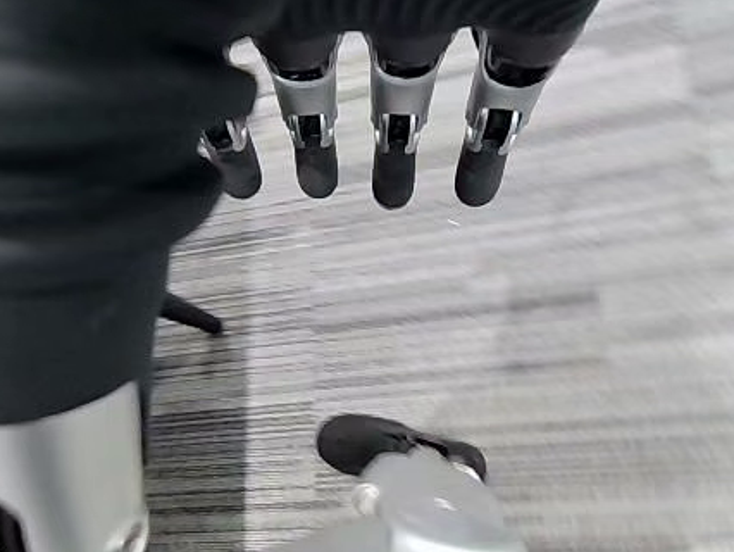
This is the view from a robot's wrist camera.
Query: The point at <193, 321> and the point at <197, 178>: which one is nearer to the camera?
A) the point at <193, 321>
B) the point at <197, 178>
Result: B)
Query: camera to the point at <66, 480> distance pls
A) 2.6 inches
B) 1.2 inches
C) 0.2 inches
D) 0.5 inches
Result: A)
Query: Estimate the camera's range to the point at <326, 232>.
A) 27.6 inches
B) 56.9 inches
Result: A)
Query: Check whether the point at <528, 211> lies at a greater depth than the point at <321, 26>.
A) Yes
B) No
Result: A)
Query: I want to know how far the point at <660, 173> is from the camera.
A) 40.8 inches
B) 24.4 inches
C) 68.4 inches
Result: B)
